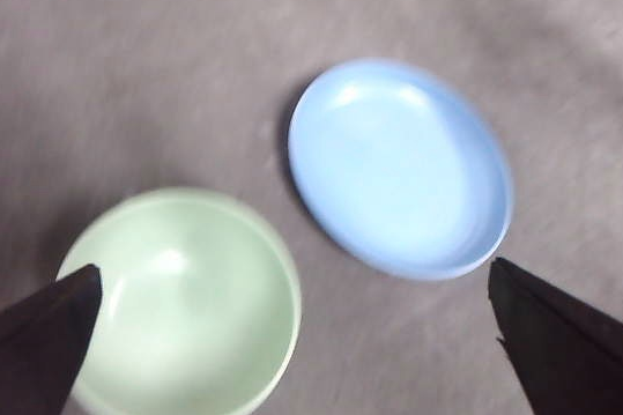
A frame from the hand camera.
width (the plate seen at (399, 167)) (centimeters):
20.0
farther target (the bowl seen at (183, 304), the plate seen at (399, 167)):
plate
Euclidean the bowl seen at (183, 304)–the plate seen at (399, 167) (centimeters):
21.3
